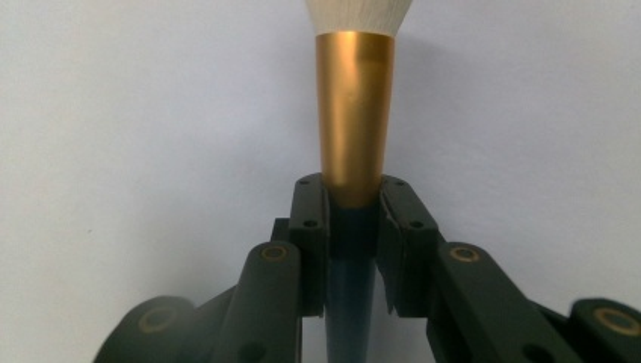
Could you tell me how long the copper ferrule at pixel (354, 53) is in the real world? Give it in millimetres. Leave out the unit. 45
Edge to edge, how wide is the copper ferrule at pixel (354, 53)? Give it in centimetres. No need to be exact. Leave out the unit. 2
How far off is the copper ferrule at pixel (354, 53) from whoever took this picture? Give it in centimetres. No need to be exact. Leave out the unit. 8
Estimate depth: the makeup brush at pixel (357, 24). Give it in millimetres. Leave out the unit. 75
